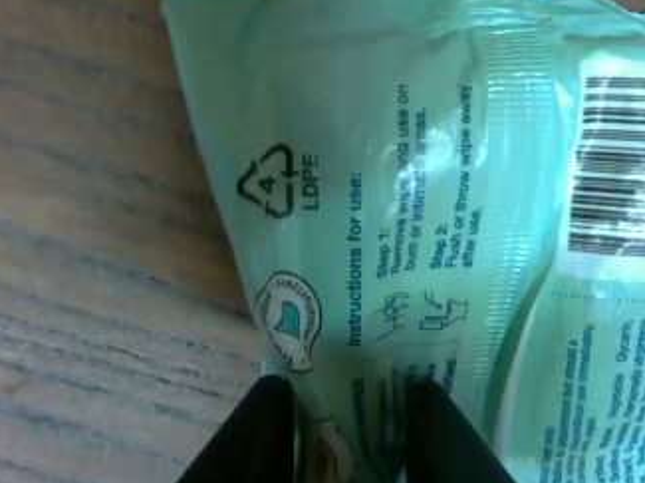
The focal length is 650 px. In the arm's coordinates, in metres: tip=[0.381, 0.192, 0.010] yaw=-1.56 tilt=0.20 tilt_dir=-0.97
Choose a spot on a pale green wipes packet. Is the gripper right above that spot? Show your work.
Pale green wipes packet: pixel (473, 130)
Spot straight below the gripper: (354, 413)
Gap right in the picture ≈ 0.014 m
Gap up in the picture ≈ 0.042 m
Picture right, in the arm's axes = (cos(yaw), sin(yaw)) = (cos(-1.56), sin(-1.56)) = (0.011, -1.000)
Picture up, in the arm's axes = (-sin(yaw), cos(yaw)) = (1.000, 0.011)
Move = gap right * picture right + gap up * picture up = 0.014 * (0.011, -1.000) + 0.042 * (1.000, 0.011) = (0.042, -0.014) m
Goal = tip + move = (0.381, 0.192) + (0.042, -0.014) = (0.423, 0.178) m
Distance to move = sqrt(0.042^2 + (-0.014)^2) = 0.044 m
Lined up (within 0.02 m)? 0.044 >= 0.02, so no
